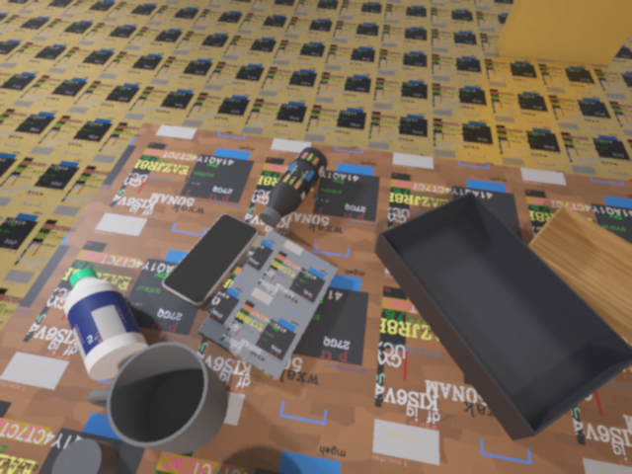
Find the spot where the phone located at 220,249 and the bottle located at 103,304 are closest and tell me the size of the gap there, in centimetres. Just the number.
5
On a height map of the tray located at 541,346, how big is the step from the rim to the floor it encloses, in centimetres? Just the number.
5
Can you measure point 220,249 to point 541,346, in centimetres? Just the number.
44
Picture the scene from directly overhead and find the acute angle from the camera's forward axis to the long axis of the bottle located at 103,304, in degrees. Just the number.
37
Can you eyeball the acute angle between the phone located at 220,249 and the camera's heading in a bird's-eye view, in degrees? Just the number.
29
